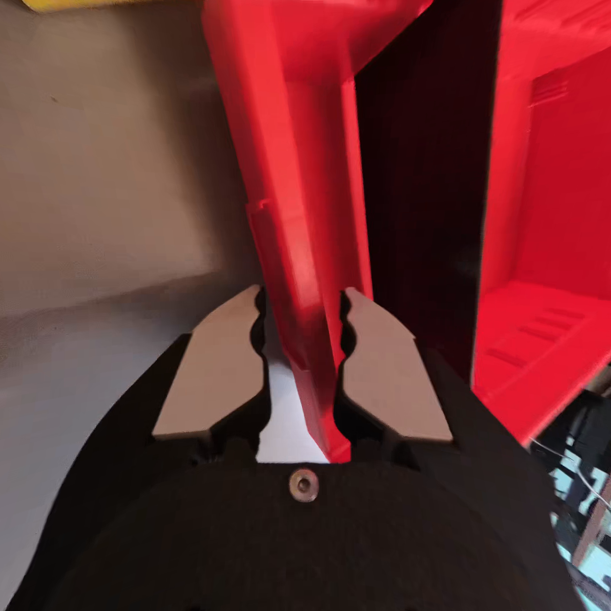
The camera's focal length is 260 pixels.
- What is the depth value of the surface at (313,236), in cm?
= 15
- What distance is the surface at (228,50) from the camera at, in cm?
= 8
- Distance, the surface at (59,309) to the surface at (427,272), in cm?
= 18
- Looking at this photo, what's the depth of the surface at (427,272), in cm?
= 14
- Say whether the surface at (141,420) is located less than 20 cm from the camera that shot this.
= Yes.
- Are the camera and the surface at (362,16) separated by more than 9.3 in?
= No.
